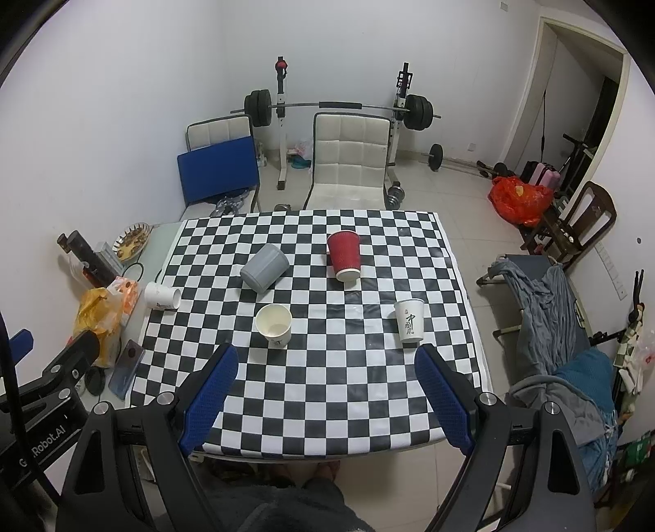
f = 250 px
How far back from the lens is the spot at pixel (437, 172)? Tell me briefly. The estimated depth of the spot at pixel (437, 172) from the camera is 2369 millimeters.
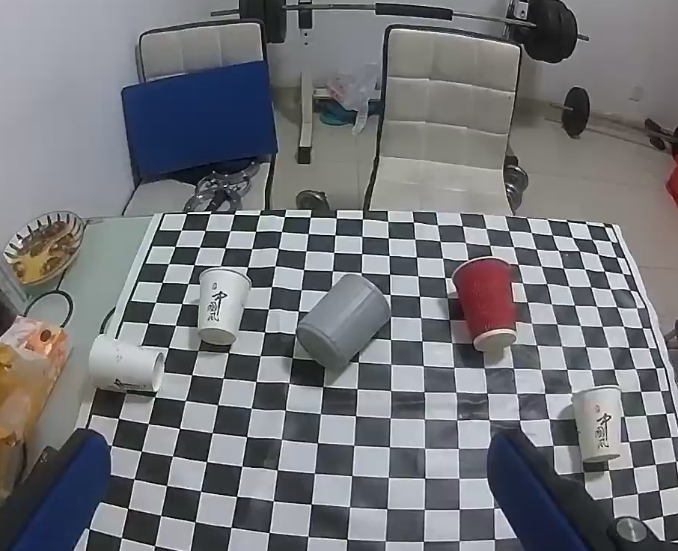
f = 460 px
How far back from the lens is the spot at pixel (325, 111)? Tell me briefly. The estimated depth of the spot at pixel (325, 111) from the camera is 2356 millimeters.
